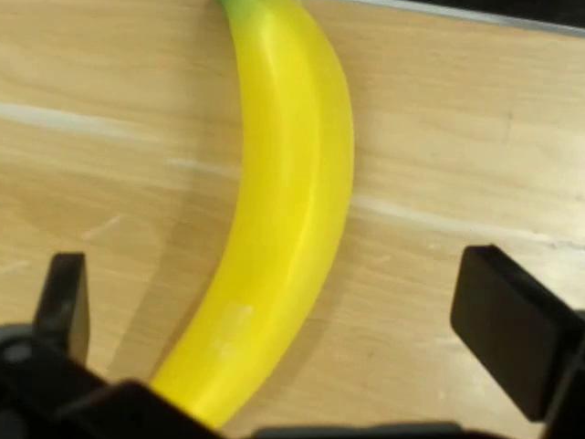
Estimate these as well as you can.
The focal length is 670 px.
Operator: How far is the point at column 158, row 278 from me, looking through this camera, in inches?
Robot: Depth: 10.0 inches.
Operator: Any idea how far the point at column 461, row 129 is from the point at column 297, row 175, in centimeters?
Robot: Just about 7.0 centimeters.
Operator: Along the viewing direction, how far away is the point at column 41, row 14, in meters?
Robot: Maybe 0.239 meters.
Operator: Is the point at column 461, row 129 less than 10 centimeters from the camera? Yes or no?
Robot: no
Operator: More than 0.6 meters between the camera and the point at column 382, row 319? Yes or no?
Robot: no
